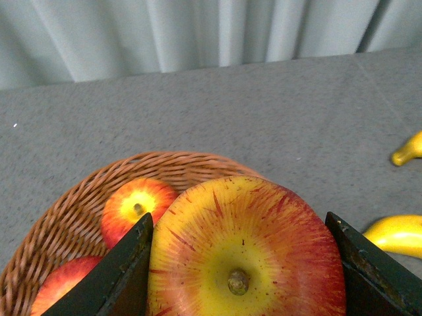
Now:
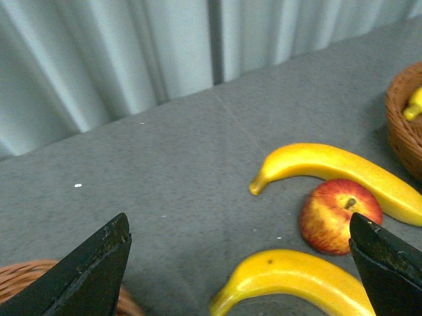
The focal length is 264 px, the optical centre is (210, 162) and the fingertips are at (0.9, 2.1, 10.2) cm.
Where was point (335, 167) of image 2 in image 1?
out of view
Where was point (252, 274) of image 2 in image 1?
[401, 232]
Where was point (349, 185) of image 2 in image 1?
out of view
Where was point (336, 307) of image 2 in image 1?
out of view
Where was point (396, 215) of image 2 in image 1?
out of view
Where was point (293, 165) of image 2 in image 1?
out of view
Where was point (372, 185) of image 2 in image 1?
out of view
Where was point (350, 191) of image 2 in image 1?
out of view
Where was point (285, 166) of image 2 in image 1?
out of view
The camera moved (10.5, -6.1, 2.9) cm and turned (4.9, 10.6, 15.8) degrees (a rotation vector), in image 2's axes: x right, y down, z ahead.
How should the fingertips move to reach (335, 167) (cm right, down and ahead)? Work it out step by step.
In image 1: out of view, so can't triangulate
Depth ≈ 30.5 cm
Right of the camera ≈ 14.6 cm
Down from the camera ≈ 0.6 cm
Offset = (right, down, depth) - fingertips = (14.6, 0.6, 30.5) - (0.9, 2.1, 10.2) = (13.7, -1.5, 20.3) cm
Is that point where the fingertips would close? no
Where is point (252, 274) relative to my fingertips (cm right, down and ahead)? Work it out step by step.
In image 1: (401, 232)
Lens distortion: small
Corrected for the turn = (401, 232) rotated by (-4.9, -10.6, -15.8) degrees = (351, 203)
Disparity in x = 351 - 252 = 99 px
Pixels from centre = 351 - 210 = 141 px
Depth = (focal length · move right - pixels from centre · move ahead) / disparity = (264 · 10.5 - 141 · 2.9) / 99 = (2772 - 408.9) / 99 = 2363.1 / 99 = 23.9 cm
Right of the camera ≈ 3.8 cm
Down from the camera ≈ 10.3 cm
Offset = (right, down, depth) - fingertips = (3.8, 10.3, 23.9) - (0.9, 2.1, 10.2) = (2.9, 8.2, 13.7) cm
Is that point where the fingertips would close? no
